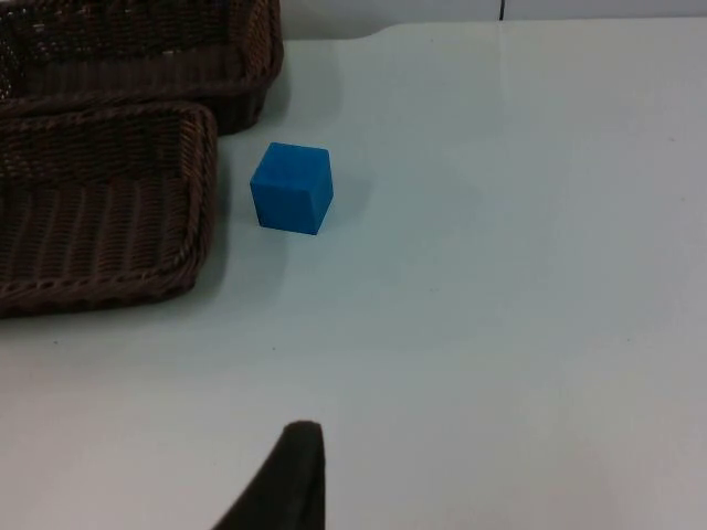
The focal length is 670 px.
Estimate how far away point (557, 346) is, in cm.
45.5
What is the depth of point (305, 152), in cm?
52.8
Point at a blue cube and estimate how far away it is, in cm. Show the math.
Pixel: (291, 188)
Opposite edges: (285, 230), (297, 145)
Apparent span = √((297 − 285)² + (230 − 145)²) = 86 px
True span ≈ 6.7 cm
Distance from the camera = focal length × true span ÷ apparent span = 670 × 6.7 ÷ 86 = 52.2 cm
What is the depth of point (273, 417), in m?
0.435
